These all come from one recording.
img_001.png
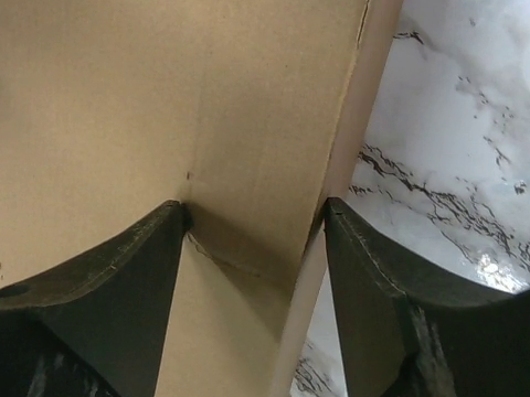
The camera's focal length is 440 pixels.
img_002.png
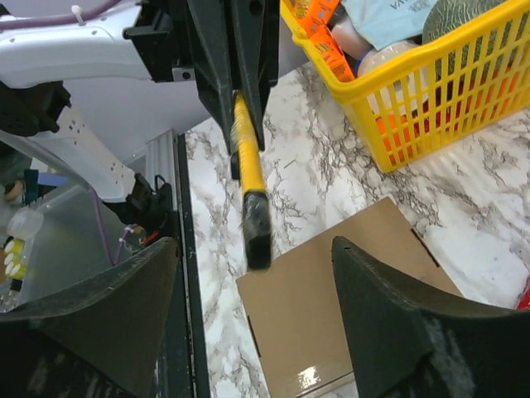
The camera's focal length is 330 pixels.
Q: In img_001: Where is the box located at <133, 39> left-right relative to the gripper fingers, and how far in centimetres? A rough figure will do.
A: 4 cm left
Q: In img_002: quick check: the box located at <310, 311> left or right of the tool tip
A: right
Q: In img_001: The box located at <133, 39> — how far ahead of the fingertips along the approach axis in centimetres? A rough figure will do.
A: around 4 cm
